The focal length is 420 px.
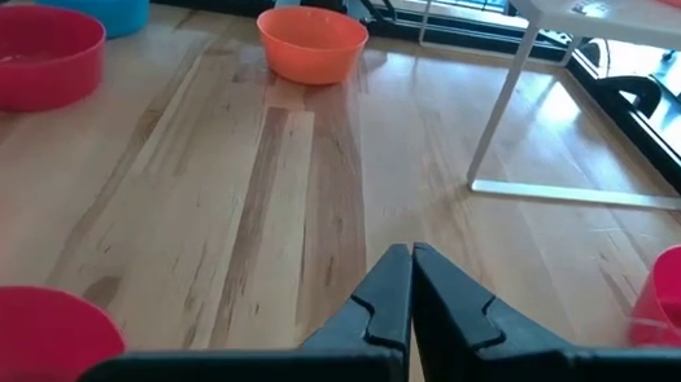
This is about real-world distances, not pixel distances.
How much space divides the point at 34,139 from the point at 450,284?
0.37 m

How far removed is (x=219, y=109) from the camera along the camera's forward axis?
0.40 metres

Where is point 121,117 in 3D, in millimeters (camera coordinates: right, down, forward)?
(-186, -63, 373)

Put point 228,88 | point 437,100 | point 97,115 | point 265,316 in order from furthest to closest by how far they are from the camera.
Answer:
point 437,100, point 228,88, point 97,115, point 265,316

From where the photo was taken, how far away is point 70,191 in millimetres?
302

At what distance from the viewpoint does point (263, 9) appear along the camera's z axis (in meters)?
0.57

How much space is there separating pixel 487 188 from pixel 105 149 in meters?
0.31

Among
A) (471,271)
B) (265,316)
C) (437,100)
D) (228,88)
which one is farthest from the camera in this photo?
(437,100)

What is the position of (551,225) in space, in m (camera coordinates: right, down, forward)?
(0.172, 0.029, 0.331)

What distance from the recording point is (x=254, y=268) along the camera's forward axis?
0.27m

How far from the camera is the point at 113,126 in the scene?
0.36 meters

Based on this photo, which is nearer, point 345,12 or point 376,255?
point 376,255

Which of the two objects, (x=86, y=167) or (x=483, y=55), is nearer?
(x=86, y=167)

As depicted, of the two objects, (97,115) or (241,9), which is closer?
(97,115)

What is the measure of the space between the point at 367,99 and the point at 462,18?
0.29m

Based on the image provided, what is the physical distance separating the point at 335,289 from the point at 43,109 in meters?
0.29

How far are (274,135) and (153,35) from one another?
23.1cm

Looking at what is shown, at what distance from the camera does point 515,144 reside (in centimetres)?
41.8

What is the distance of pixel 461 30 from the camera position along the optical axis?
595mm

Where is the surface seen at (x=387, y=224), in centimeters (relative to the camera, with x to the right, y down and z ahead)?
(3.5, 2.5, 31.2)

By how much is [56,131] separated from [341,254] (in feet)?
0.82

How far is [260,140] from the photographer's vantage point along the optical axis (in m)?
0.37

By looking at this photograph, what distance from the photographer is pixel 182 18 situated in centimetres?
54.0
